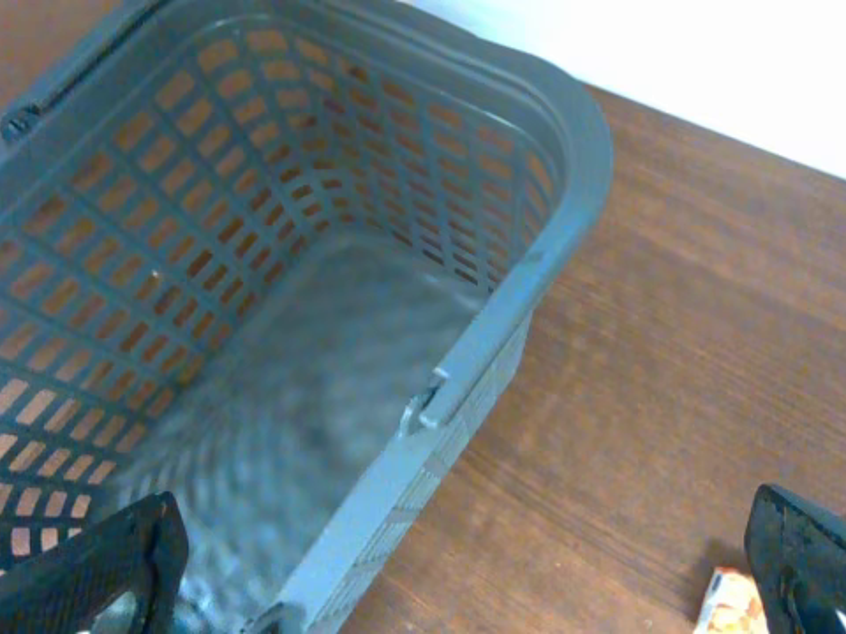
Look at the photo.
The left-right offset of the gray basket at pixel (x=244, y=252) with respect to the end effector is 19.1 cm left.
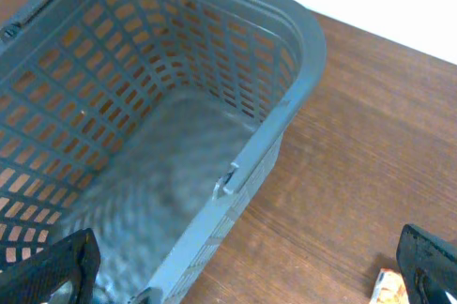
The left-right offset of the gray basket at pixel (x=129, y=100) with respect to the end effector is 19.3 cm left.
